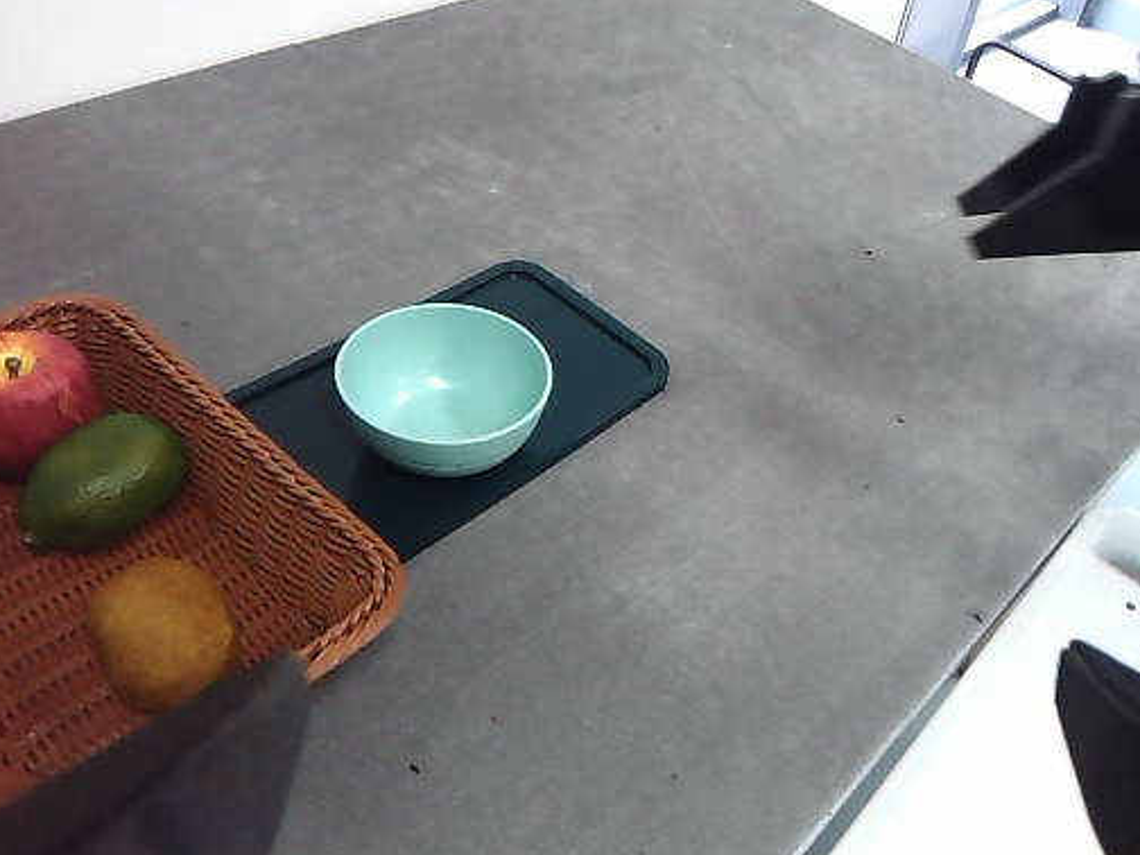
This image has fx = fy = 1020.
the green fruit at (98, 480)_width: 55 mm
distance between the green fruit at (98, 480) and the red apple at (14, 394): 60 mm
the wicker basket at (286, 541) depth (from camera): 514 mm
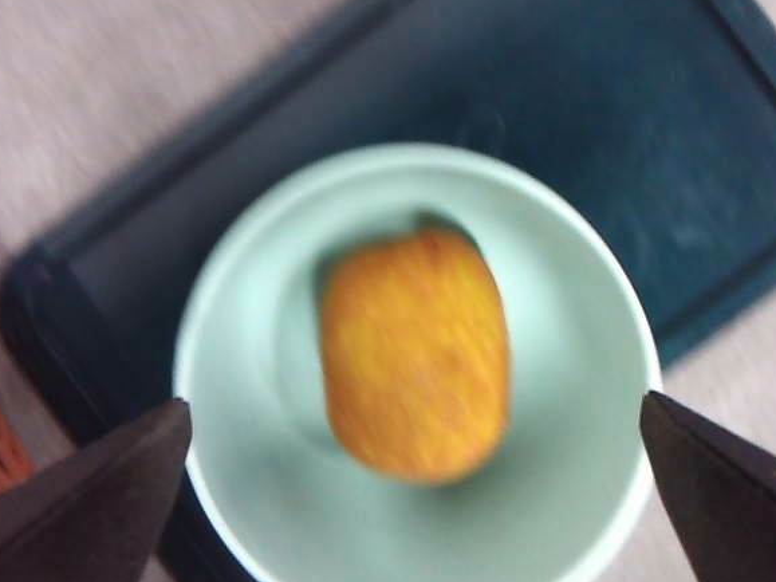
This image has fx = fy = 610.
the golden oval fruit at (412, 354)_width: 55 mm
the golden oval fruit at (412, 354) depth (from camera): 170 mm
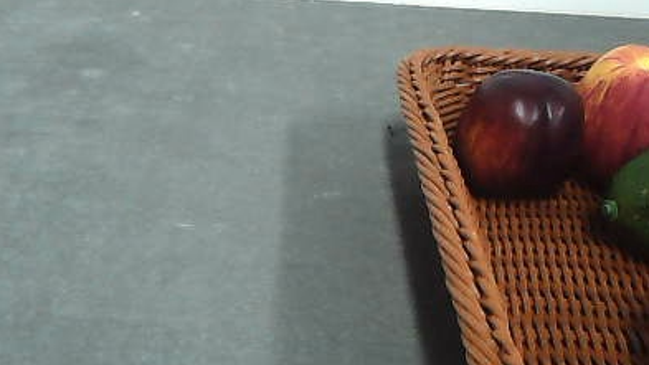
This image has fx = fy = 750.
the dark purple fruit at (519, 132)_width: 60 mm
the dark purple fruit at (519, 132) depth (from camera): 358 mm
